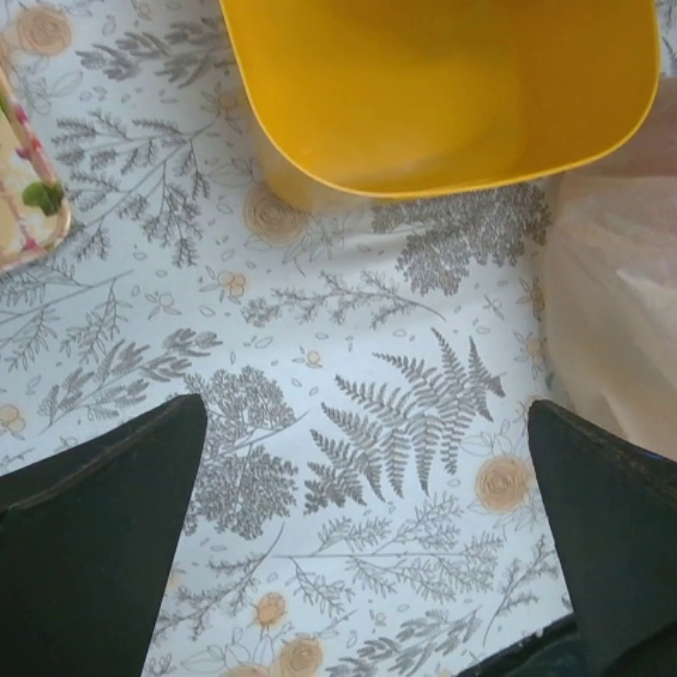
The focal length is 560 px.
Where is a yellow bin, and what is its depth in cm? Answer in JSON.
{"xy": [385, 99], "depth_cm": 35.2}
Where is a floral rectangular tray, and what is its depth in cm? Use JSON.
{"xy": [11, 217], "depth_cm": 30.2}
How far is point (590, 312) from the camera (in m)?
0.36
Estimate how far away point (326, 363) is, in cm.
35.2
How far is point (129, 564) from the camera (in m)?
0.10
